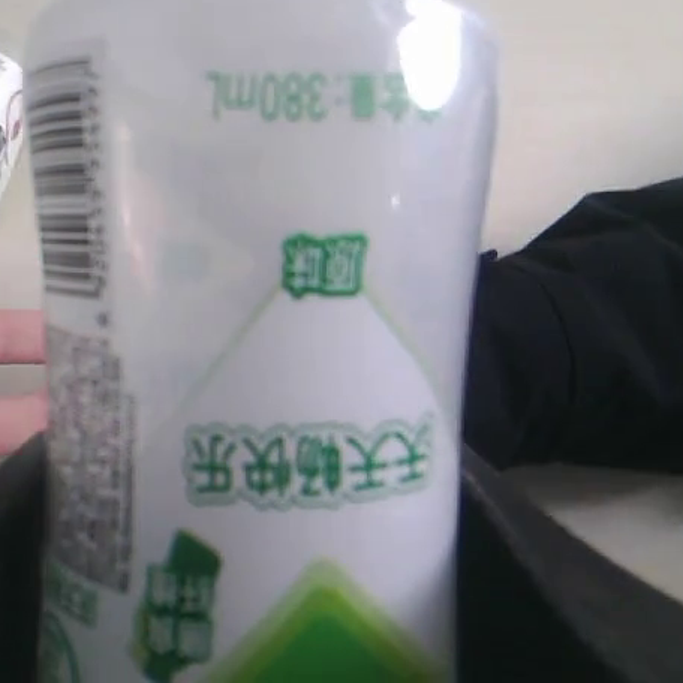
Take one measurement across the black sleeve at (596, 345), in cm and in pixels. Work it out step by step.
Physical size ≈ 12.2 cm
Endpoints: (596, 193), (596, 465)
Size in pixels = 465 - 193 = 272 px
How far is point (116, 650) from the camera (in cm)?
7.8
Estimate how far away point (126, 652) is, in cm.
7.8
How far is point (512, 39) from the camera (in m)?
0.489
